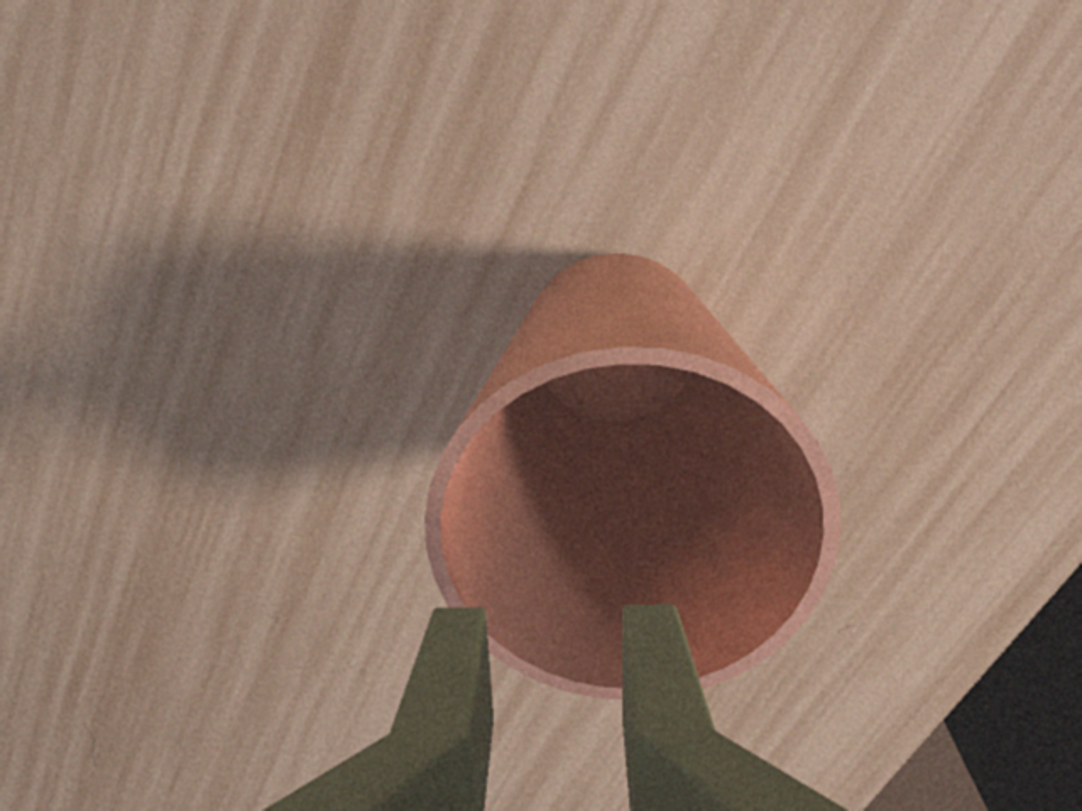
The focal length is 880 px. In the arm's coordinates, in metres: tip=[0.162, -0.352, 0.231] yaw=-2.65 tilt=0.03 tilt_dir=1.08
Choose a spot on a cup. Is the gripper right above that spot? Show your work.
Cup: pixel (629, 487)
Spot straight below the gripper: (572, 352)
Error right in the image ≈ 0.015 m
Error up in the image ≈ -0.026 m
Image right, in the arm's axes = (cos(yaw), sin(yaw)) = (cos(-2.65), sin(-2.65)) = (-0.882, -0.472)
Image up, in the arm's axes = (-sin(yaw), cos(yaw)) = (0.472, -0.882)
Move = error right × image right + error up × image up = 0.015 × (-0.882, -0.472) + (-0.026) × (0.472, -0.882) = (-0.026, 0.016) m
New position = tip + move = (0.162, -0.352) + (-0.026, 0.016) = (0.136, -0.336) m
Length of the move = √((-0.026)² + 0.016²) = 0.031 m
Lined up (within 0.02 m)? 0.031 ≥ 0.02, so no
